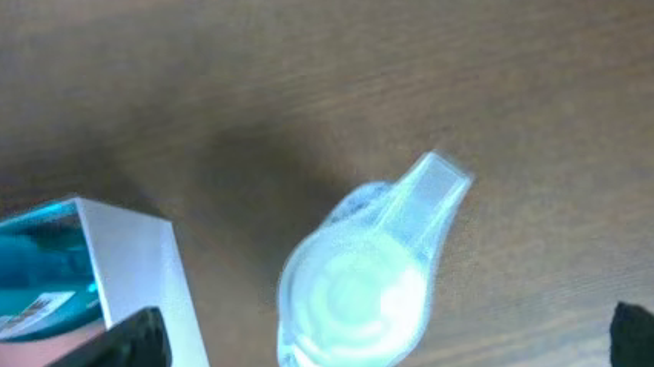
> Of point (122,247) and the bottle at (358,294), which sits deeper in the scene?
Probably point (122,247).
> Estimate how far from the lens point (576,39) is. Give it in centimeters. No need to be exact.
Roughly 29 centimeters from the viewpoint.
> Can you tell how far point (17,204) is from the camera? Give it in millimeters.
307 millimeters or so.
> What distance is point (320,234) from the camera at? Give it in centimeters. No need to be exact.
12 centimeters from the camera.
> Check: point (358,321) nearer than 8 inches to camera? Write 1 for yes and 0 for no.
1
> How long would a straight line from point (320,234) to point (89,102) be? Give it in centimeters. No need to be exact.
About 25 centimeters.
